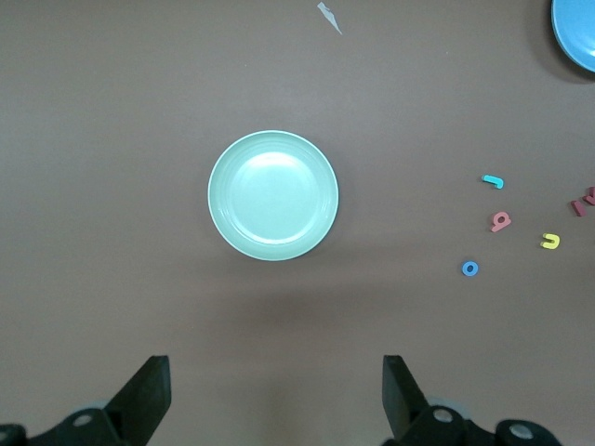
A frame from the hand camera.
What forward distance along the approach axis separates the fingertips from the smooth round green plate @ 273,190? Roughly 0.410 m.
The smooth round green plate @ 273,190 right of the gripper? no
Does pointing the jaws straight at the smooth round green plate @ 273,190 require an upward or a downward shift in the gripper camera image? I'd say up.
